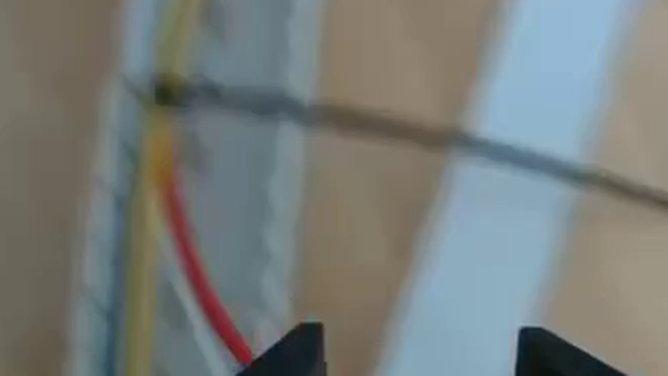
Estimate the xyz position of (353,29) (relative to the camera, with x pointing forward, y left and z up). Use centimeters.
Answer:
(25.9, -0.8, 6.1)

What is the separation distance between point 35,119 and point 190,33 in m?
0.061

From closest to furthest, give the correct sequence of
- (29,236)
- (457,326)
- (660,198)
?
(29,236) → (457,326) → (660,198)

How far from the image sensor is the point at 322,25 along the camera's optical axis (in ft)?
0.838

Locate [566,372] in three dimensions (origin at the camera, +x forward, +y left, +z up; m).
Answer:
(0.082, -0.030, -0.024)

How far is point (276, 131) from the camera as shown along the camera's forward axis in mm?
241

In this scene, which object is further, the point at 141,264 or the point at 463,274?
the point at 463,274

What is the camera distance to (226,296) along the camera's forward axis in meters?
0.223

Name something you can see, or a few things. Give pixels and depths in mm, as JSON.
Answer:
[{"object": "ziptie", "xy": [431, 133], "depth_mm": 260}]

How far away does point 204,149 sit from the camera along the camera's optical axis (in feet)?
0.762

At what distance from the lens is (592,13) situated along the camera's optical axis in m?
0.292

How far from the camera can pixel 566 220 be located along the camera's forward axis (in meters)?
0.269

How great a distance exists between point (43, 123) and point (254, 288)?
0.088 m

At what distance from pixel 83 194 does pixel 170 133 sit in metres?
0.035

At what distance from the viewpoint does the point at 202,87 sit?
0.236m

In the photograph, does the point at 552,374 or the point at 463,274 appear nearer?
the point at 552,374

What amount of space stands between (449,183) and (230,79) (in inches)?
3.63

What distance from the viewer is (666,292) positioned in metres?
0.276
